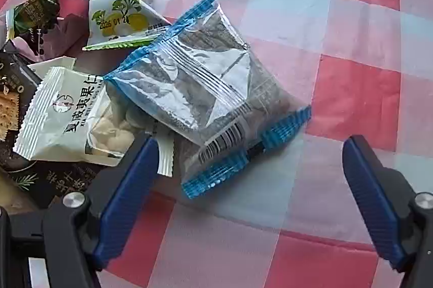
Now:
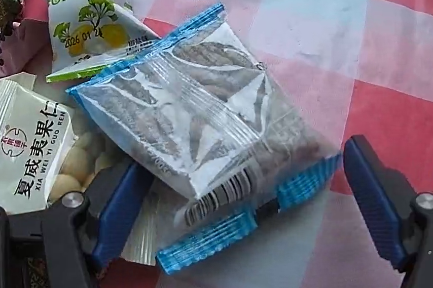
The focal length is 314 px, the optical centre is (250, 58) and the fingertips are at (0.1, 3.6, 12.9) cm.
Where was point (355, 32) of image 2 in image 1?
[321, 21]
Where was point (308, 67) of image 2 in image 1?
[283, 46]
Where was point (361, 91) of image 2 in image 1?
[326, 63]
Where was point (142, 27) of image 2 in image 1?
[158, 17]
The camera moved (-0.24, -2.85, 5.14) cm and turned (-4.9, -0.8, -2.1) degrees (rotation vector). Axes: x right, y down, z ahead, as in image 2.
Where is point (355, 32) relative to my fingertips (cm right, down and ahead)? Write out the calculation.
Same point in image 1: (321, 21)
Lens distortion: small
Without the rotation = (321, 21) rotated by (4.9, 0.8, 2.1) degrees = (328, -4)
Disparity in y = -4 − 32 = -36 px
Pixels from centre = -4 − 58 = -62 px
Depth = (focal length × move down − pixels from centre × move ahead) / disparity = (314 × (-2.85) − (-62) × 5.14) / (-36) = (-894.9 − (-318.68)) / (-36) = -576.22 / (-36) = 16.0 cm
Right of the camera ≈ 5.6 cm
Down from the camera ≈ -1.4 cm
From the fingertips = (right, down, depth) − fingertips = (5.6, -1.4, 16.0) − (0.1, 3.6, 12.9) = (5.5, -5.0, 3.1) cm
Is that point where the fingertips would close? no
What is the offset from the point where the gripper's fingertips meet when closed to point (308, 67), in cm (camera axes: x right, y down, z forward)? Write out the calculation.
Same point in image 1: (283, 46)
Lens distortion: small
Without the rotation = (283, 46) rotated by (4.9, 0.8, 2.1) degrees = (289, 20)
Disparity in y = 20 − 67 = -47 px
Pixels from centre = 20 − 58 = -38 px
Depth = (focal length × move down − pixels from centre × move ahead) / disparity = (314 × (-2.85) − (-38) × 5.14) / (-47) = (-894.9 − (-195.32)) / (-47) = -699.58 / (-47) = 14.9 cm
Right of the camera = (x − centre x) × depth / focal length = (308 − 250) × 14.9 / 314 = 2.8 cm
Down from the camera = (y − centre y) × depth / focal length = (67 − 58) × 14.9 / 314 = 0.4 cm
From the fingertips = (right, down, depth) − fingertips = (2.8, 0.4, 14.9) − (0.1, 3.6, 12.9) = (2.7, -3.2, 2.0) cm
Is that point where the fingertips would close? no
